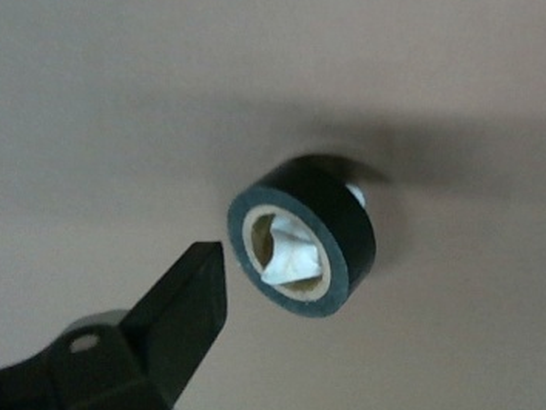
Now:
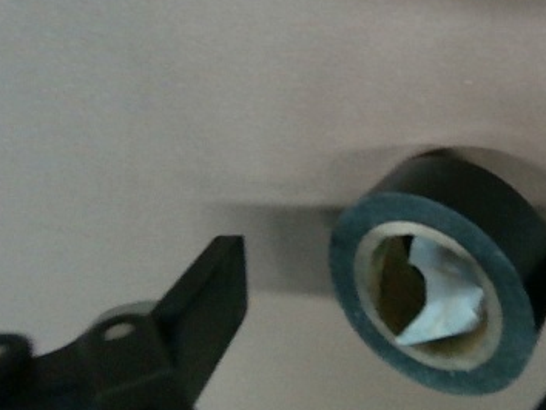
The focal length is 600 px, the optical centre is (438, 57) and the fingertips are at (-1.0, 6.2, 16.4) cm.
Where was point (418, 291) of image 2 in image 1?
[270, 247]
